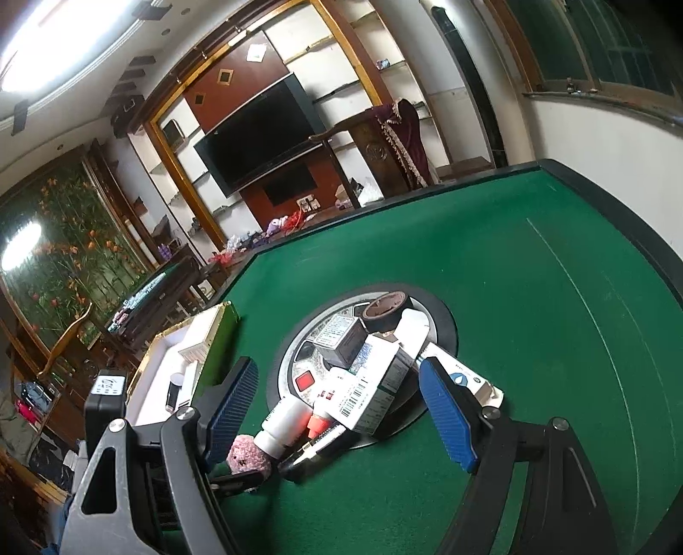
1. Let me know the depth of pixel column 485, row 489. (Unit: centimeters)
Around 4.3 centimeters.
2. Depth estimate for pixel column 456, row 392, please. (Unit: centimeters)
Around 8.5 centimeters.
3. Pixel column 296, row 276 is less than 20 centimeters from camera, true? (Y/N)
N.
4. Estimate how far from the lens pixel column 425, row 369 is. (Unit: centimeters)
Around 10.8 centimeters.
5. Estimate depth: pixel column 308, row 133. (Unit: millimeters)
Around 1846 millimeters.
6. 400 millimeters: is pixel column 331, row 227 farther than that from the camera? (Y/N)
Y.
